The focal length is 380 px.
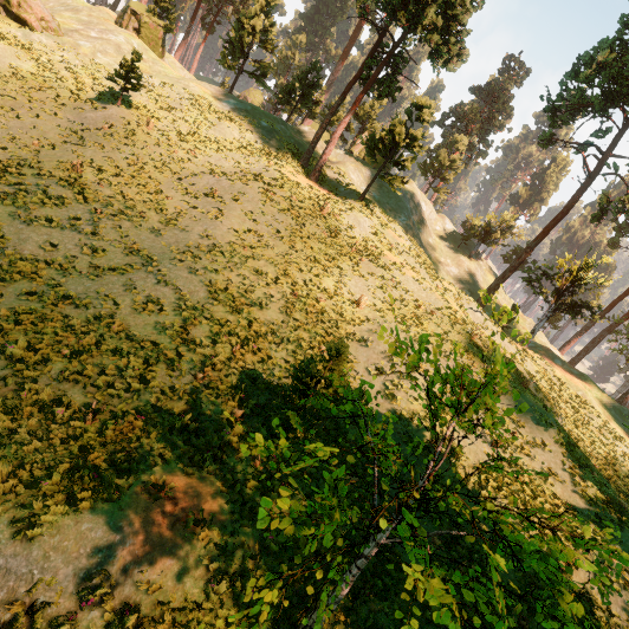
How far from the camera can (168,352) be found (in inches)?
492

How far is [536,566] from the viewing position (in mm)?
6205

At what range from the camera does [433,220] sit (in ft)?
166

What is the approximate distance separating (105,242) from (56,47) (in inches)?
905

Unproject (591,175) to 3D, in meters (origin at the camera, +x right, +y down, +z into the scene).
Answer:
(23.13, -11.58, 30.70)

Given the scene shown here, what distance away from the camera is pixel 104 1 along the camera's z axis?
69474 millimetres

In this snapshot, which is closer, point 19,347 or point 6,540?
point 6,540

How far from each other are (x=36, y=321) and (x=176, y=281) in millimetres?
4830

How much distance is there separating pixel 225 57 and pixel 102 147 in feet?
71.3

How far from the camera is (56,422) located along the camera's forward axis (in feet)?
31.7

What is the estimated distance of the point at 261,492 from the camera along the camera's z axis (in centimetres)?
1005

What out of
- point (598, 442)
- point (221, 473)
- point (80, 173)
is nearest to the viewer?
point (221, 473)

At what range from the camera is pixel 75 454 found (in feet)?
29.3

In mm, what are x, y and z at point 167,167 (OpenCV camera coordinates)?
(-8917, -8954, 23514)

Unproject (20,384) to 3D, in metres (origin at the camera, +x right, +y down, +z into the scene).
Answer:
(-7.55, 1.82, 10.06)

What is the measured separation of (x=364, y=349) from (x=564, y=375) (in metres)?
27.1

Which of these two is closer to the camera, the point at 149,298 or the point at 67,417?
the point at 67,417

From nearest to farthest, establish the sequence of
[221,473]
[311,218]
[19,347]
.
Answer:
[221,473], [19,347], [311,218]

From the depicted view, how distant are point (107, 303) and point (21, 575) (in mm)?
8820

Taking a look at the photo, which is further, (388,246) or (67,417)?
(388,246)

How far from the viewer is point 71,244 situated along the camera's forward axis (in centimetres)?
1579

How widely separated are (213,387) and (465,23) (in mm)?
29681

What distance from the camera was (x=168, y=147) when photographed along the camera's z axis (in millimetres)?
25007
